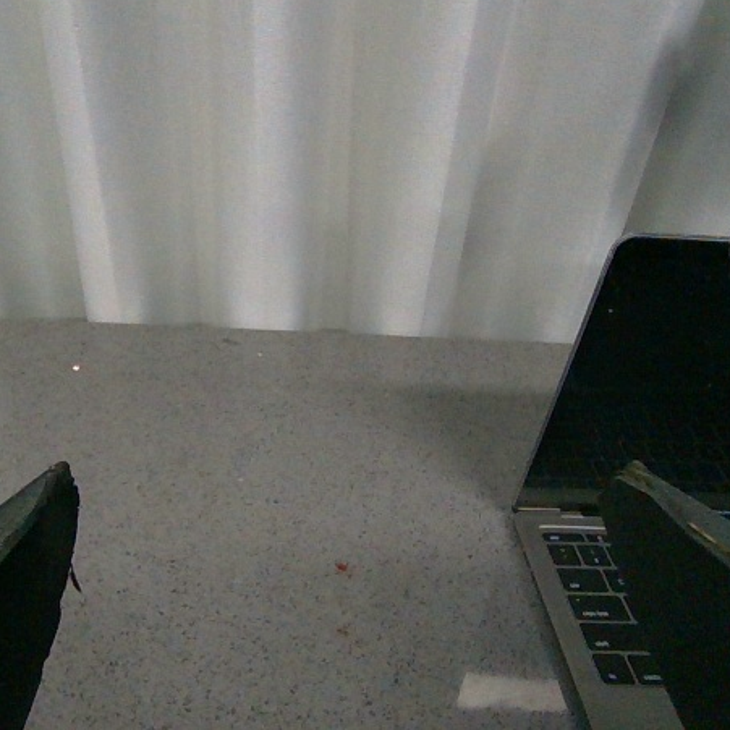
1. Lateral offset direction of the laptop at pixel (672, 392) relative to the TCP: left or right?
Right.
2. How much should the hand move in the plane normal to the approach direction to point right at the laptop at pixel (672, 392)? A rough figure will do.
21 centimeters right / 13 centimeters down.
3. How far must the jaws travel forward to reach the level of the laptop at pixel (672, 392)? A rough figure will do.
Approximately 23 centimeters.
